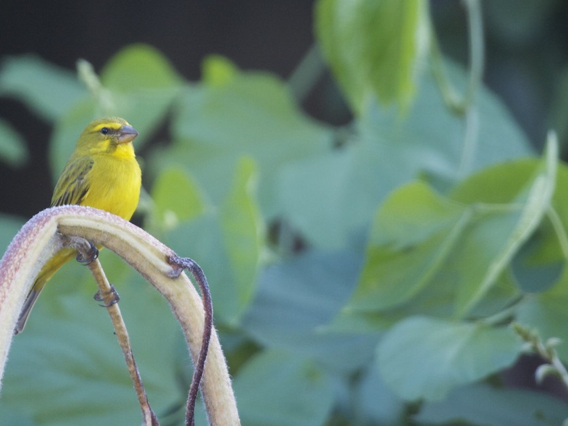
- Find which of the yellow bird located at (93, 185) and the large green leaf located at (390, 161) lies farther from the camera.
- The more distant is the large green leaf.
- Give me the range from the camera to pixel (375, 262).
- It's 0.733 meters away.
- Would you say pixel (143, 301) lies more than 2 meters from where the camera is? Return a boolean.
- False
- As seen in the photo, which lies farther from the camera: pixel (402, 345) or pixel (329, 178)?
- Pixel (329, 178).
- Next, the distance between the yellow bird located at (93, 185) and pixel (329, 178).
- They're about 0.304 meters apart.
